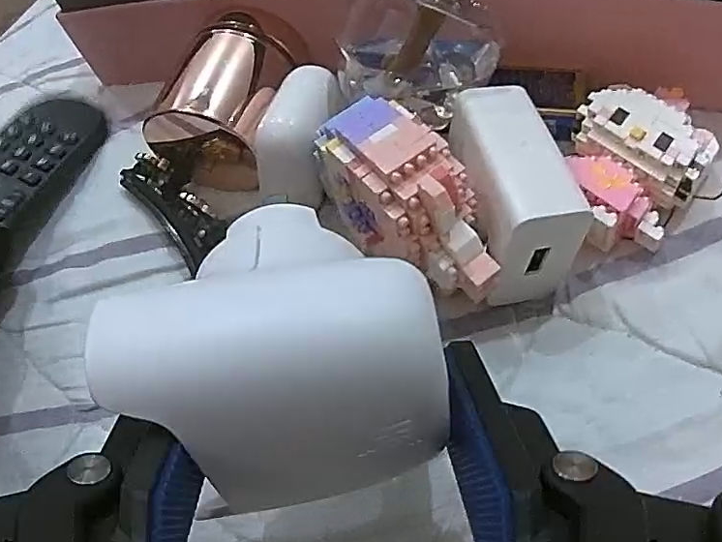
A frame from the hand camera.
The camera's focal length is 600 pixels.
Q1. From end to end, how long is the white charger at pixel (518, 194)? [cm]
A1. ~6.1 cm

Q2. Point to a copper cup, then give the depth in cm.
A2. (218, 106), 18.9 cm

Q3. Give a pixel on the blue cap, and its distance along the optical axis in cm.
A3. No blue cap in view, so I can't say.

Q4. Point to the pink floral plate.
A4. I don't see a pink floral plate.

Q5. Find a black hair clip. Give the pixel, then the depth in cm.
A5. (174, 203), 20.3 cm

